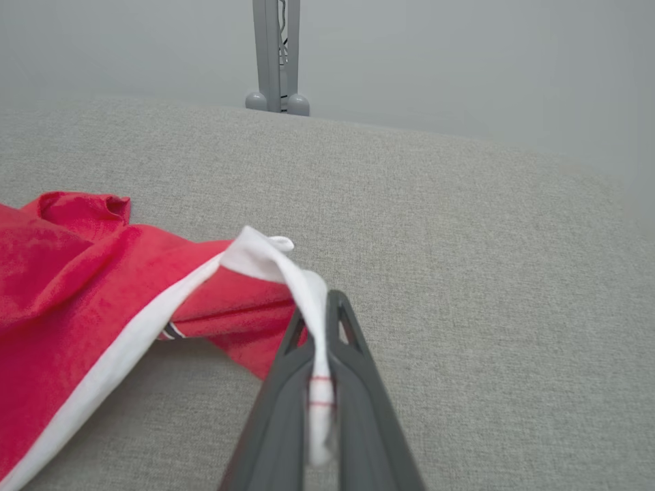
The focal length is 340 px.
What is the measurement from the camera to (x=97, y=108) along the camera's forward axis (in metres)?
0.31

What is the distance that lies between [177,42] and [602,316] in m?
0.64

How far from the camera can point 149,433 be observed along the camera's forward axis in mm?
147

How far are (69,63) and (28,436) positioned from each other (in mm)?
670

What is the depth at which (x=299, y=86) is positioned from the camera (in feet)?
1.93

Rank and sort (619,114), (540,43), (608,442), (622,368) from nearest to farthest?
(608,442)
(622,368)
(540,43)
(619,114)

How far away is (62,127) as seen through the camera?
0.921 ft

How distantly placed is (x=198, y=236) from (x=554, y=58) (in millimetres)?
585

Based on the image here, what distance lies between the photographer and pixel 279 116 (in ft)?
1.11

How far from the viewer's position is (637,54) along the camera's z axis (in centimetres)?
48.5

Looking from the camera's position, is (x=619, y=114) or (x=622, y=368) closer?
(x=622, y=368)

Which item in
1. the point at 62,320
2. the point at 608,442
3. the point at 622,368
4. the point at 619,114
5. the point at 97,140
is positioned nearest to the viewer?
the point at 62,320

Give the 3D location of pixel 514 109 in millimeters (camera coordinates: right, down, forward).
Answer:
(318, -231, 582)

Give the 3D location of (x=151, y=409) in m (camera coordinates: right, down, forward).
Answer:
(-0.081, 0.076, 0.152)

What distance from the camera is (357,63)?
54.9 centimetres

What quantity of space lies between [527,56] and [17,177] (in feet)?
2.10

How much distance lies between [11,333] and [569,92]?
71.7 centimetres

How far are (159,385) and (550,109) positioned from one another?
0.68m

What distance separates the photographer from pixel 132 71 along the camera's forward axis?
568 millimetres

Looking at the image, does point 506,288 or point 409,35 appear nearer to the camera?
point 506,288

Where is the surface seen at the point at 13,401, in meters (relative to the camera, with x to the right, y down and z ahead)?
(-0.120, 0.060, 0.122)

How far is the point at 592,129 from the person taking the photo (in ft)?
1.93

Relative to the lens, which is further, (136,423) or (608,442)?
(608,442)
